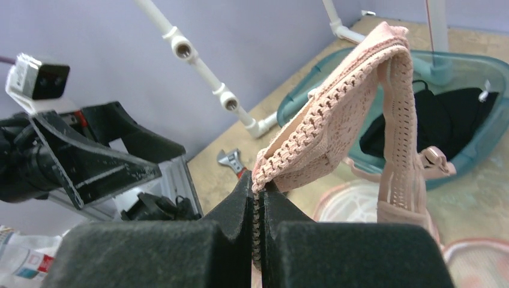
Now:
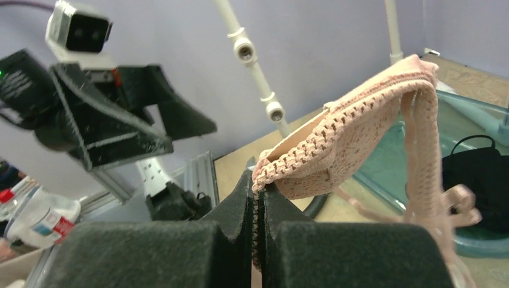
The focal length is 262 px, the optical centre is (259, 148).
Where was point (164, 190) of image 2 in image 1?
[138, 202]
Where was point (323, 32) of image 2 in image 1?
[261, 14]
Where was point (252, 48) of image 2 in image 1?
[189, 45]
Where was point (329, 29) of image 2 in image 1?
[265, 10]
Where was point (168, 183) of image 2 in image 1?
[140, 195]
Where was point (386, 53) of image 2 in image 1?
[327, 23]
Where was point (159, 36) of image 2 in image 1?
[99, 53]
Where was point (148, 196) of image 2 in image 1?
[123, 212]
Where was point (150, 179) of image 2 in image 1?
[122, 195]
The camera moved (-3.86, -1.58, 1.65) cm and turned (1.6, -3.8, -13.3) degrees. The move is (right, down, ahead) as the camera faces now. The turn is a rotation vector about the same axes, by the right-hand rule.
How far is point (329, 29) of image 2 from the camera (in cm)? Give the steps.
In image 1: (265, 10)
Lens distortion: small
Without the rotation = (265, 10) rotated by (-1.6, 3.8, 13.3) degrees = (313, 25)
Shift in x = 313 - 329 = -16 px
Pixels from centre = 313 - 259 = 54 px
Depth = (focal length * move right - pixels from centre * move ahead) / shift = (262 * (-3.86) - 54 * 1.65) / (-16) = (-1011.32 - 89.1) / (-16) = -1100.42 / (-16) = 68.8 cm
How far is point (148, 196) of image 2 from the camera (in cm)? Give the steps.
In image 1: (123, 212)
Lens distortion: small
Without the rotation = (123, 212) rotated by (-1.6, 3.8, 13.3) degrees = (132, 187)
Shift in x = 132 - 148 = -16 px
Pixels from centre = 132 - 259 = -127 px
Depth = (focal length * move right - pixels from centre * move ahead) / shift = (262 * (-3.86) - (-127) * 1.65) / (-16) = (-1011.32 - (-209.55)) / (-16) = -801.77 / (-16) = 50.1 cm
